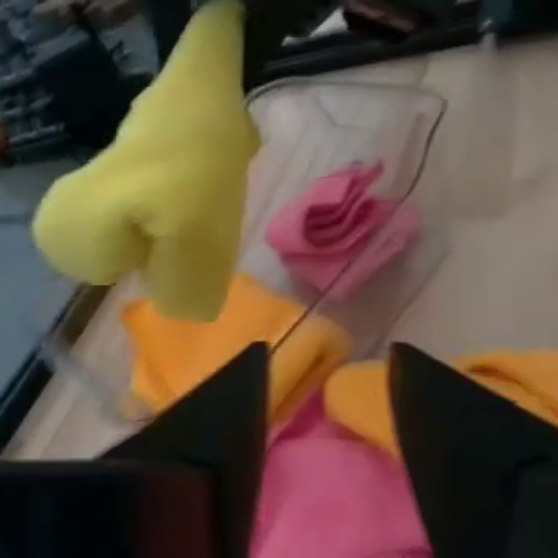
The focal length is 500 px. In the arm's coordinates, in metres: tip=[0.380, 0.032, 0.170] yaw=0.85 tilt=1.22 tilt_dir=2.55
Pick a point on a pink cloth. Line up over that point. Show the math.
Pink cloth: pixel (327, 496)
Spot straight below the gripper: below the image
Error right in the image ≈ -0.039 m
Error up in the image ≈ 0.034 m
Image right, in the arm's axes = (cos(yaw), sin(yaw)) = (cos(0.85), sin(0.85)) = (0.660, 0.751)
Image up, in the arm's axes = (-sin(yaw), cos(yaw)) = (-0.751, 0.660)
Move = error right · image right + error up · image up = -0.039 · (0.660, 0.751) + 0.034 · (-0.751, 0.660) = (-0.051, -0.007) m
Goal = tip + move = (0.380, 0.032) + (-0.051, -0.007) = (0.329, 0.025) m
Distance to move = √((-0.051)² + (-0.007)²) = 0.051 m
Lined up already (within 0.02 m)? 0.051 ≥ 0.02, so no
